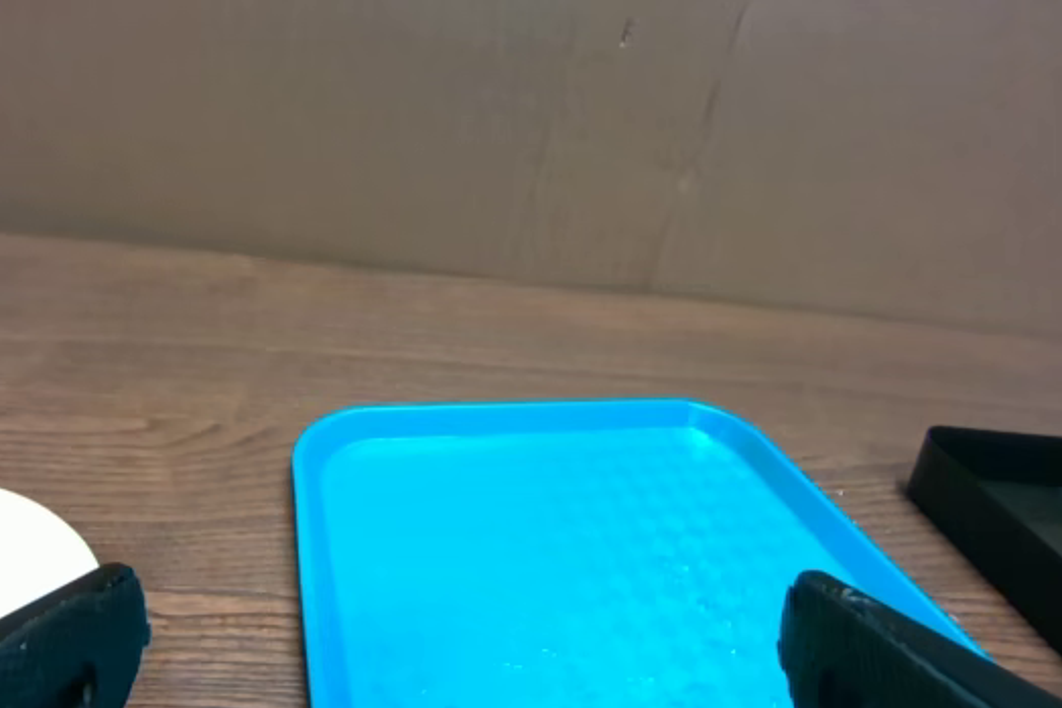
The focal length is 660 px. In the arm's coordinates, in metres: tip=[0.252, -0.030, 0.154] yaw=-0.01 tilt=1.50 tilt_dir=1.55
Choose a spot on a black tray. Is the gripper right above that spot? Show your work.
Black tray: at (1018, 524)
Spot straight below the gripper: below the image
Gap right in the image ~ 0.325 m
Gap up in the image ~ 0.197 m
Image right, in the arm's axes = (cos(yaw), sin(yaw)) = (cos(-0.01), sin(-0.01)) = (1.000, -0.010)
Image up, in the arm's axes = (-sin(yaw), cos(yaw)) = (0.010, 1.000)
Move = gap right * image right + gap up * image up = 0.325 * (1.000, -0.010) + 0.197 * (0.010, 1.000) = (0.327, 0.194) m
New position = tip + move = (0.252, -0.030) + (0.327, 0.194) = (0.579, 0.164) m
Distance to move = sqrt(0.327**2 + 0.194**2) = 0.380 m
Lined up (within 0.02 m)? 0.380 >= 0.02, so no
